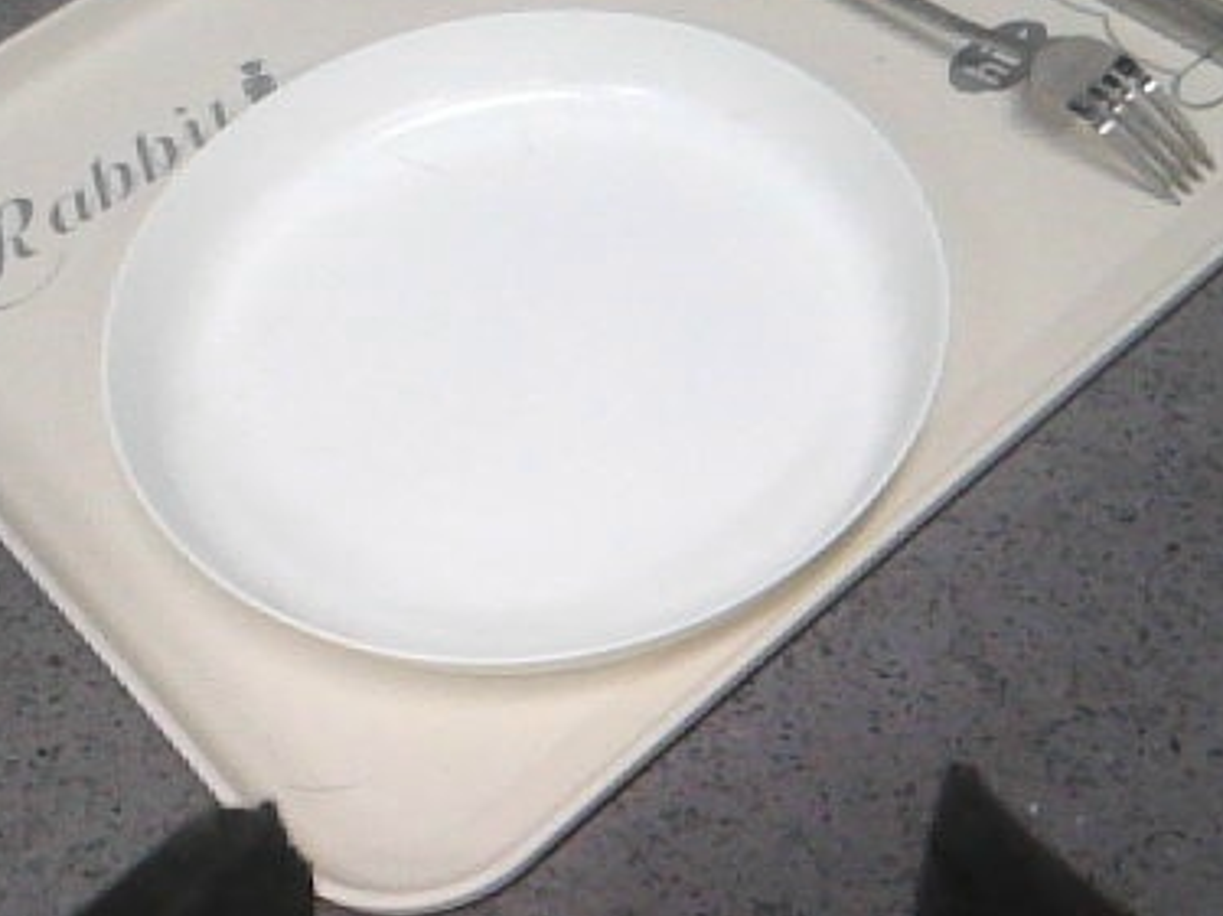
<question>Estimate the round white plate's real width, not how big it looks in the image. Measure in cm.</question>
<answer>18.2</answer>
<question>How far off is the round white plate from whoever took this picture? Measure in cm.</question>
<answer>36.5</answer>
